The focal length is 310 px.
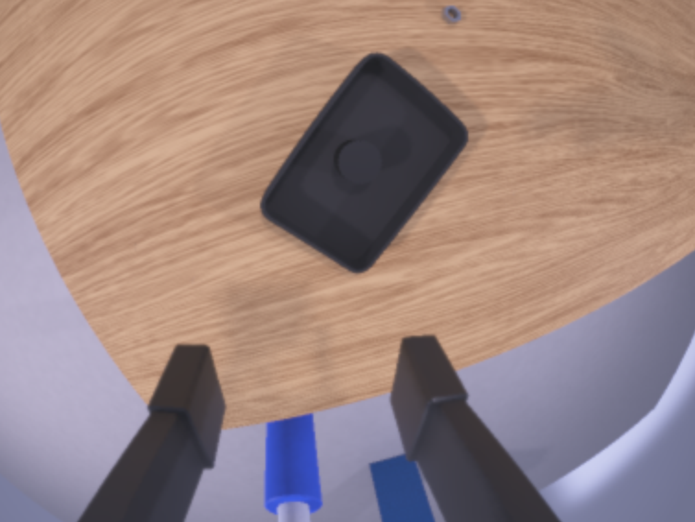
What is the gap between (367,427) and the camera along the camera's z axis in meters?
1.438

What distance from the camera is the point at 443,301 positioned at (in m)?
0.275

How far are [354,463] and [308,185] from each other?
1.844 meters

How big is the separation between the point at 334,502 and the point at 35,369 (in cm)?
213.3

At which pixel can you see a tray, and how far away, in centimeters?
[402, 181], 22.3 centimeters

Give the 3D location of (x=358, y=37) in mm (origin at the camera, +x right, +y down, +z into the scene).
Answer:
(13, -154, 180)

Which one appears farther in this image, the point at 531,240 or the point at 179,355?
the point at 531,240

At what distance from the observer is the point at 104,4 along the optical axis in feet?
0.411

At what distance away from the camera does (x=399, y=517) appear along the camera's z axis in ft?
4.083

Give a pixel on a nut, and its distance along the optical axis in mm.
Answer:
(454, 11), 176 mm

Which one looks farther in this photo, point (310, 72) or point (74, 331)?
point (74, 331)

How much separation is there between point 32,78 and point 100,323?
0.233 metres

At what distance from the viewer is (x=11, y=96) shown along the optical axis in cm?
12.5

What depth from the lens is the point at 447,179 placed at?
231 mm

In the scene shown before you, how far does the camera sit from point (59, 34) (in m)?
0.122

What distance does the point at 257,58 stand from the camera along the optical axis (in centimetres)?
17.4

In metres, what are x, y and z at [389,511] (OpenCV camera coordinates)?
(0.276, 1.312, 1.285)

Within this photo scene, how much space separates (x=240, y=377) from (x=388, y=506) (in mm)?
1627

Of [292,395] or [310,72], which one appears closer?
[310,72]
